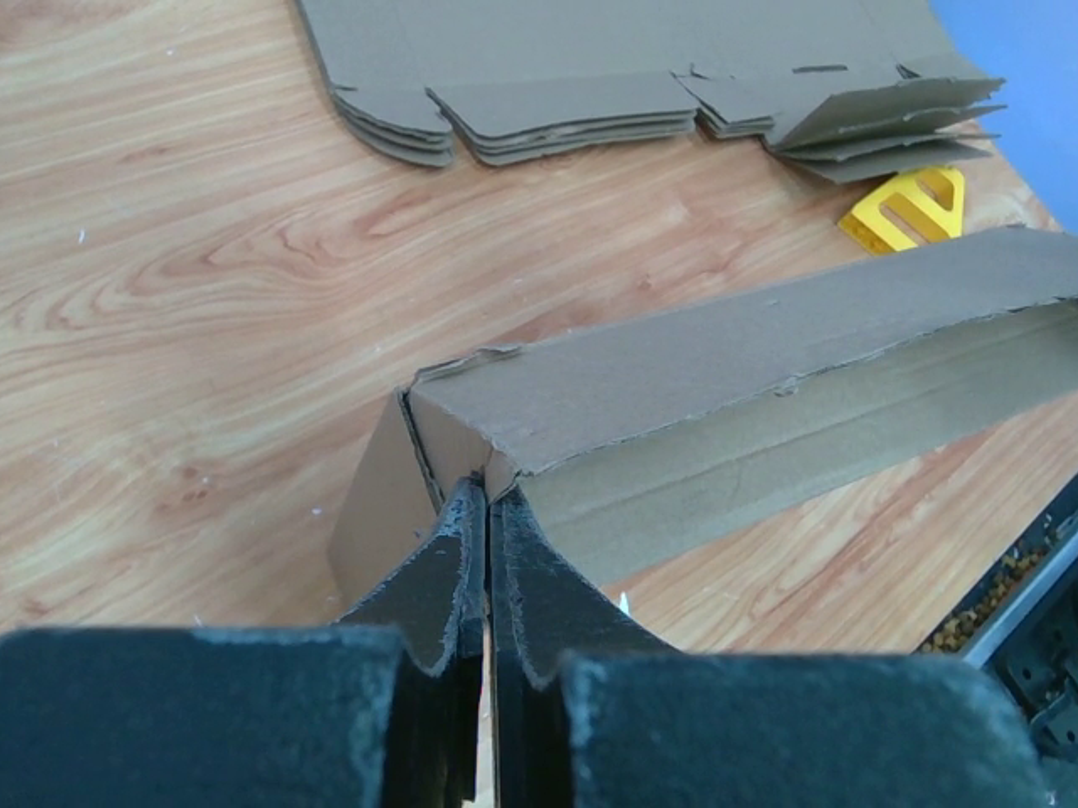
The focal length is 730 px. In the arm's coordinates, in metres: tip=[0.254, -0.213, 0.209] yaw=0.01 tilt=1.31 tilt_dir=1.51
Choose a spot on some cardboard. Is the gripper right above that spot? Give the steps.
Cardboard: at (669, 421)
Spot straight below the gripper: (489, 495)
Error right in the picture ≈ 0.031 m
Error up in the picture ≈ 0.013 m
Picture right, in the arm's axes = (cos(yaw), sin(yaw)) = (cos(0.01), sin(0.01)) = (1.000, 0.010)
Picture up, in the arm's axes = (-sin(yaw), cos(yaw)) = (-0.010, 1.000)
Move = error right · picture right + error up · picture up = 0.031 · (1.000, 0.010) + 0.013 · (-0.010, 1.000) = (0.031, 0.013) m
New position = tip + move = (0.254, -0.213) + (0.031, 0.013) = (0.285, -0.200) m
Distance to move = √(0.031² + 0.013²) = 0.034 m
Lined up (within 0.02 m)? 0.034 ≥ 0.02, so no
